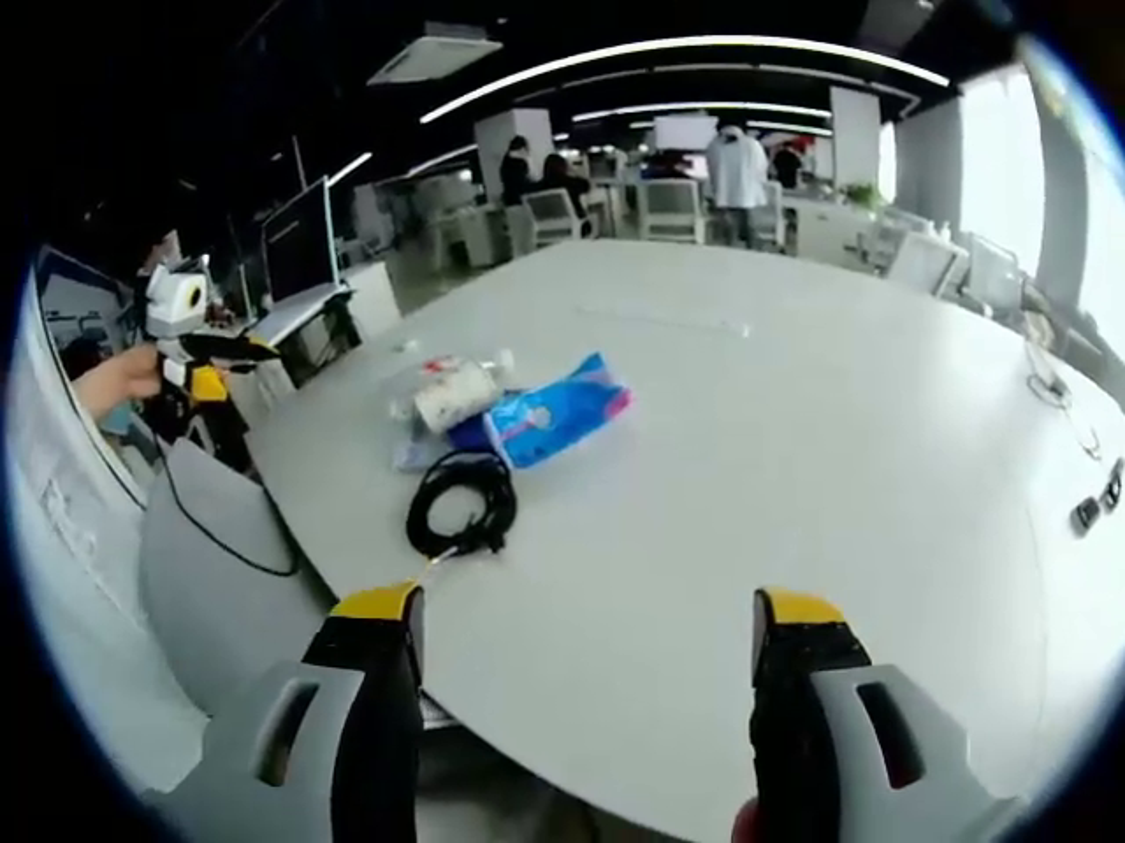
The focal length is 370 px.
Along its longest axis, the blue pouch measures 133mm.
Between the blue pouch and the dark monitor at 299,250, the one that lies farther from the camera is the dark monitor.
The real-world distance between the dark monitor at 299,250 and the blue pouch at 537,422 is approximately 722mm.
